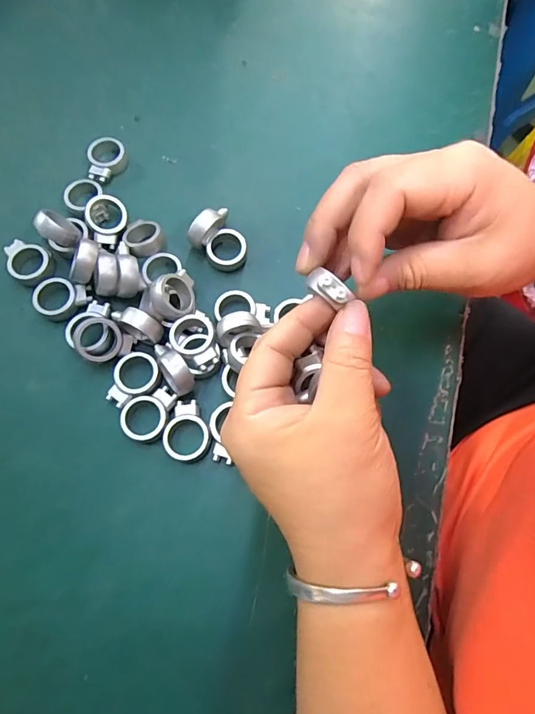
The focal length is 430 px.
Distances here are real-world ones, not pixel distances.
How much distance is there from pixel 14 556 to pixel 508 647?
0.236 metres

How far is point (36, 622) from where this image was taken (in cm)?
22.4

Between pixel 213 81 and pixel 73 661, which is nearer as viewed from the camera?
pixel 73 661

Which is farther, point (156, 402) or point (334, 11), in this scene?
point (334, 11)

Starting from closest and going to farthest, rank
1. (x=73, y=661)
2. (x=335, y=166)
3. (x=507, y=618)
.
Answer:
(x=507, y=618), (x=73, y=661), (x=335, y=166)

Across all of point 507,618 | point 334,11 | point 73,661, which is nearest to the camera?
point 507,618

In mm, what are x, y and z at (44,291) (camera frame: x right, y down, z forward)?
(-138, -41, 270)

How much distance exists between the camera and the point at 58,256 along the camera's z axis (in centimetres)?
28.5

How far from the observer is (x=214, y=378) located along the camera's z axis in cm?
26.2

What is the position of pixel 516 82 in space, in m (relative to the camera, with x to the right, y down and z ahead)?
(0.557, -0.613, 0.929)

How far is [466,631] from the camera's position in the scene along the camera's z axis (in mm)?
190

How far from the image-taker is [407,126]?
12.51 inches

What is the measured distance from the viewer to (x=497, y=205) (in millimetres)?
180

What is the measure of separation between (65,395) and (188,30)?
1.002ft

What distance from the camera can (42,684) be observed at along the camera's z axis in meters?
0.215

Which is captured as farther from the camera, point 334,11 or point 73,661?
point 334,11

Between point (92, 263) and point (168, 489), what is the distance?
0.461 feet

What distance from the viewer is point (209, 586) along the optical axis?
230mm

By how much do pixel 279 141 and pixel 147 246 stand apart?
133mm

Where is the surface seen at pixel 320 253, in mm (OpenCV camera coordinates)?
(24, -46, 192)

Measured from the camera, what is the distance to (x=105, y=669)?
0.714ft

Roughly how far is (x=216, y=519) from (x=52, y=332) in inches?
5.90

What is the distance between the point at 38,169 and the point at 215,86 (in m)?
0.146
